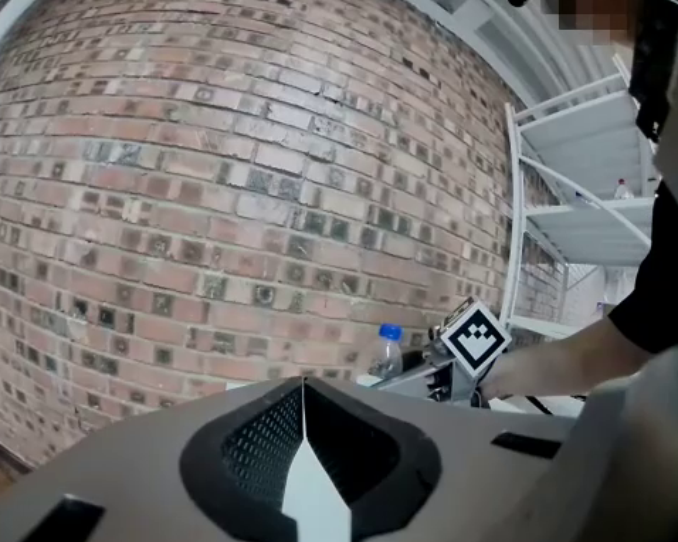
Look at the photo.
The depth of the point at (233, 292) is 42.0 cm.
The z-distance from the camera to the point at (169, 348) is 36.8 cm.
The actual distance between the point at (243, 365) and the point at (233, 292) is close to 17.2 cm.
